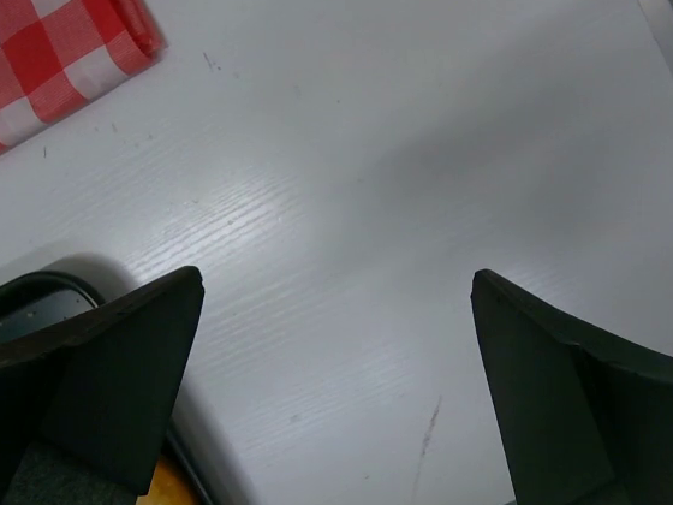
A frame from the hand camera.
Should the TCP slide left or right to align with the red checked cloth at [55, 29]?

left

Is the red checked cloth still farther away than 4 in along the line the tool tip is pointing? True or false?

true

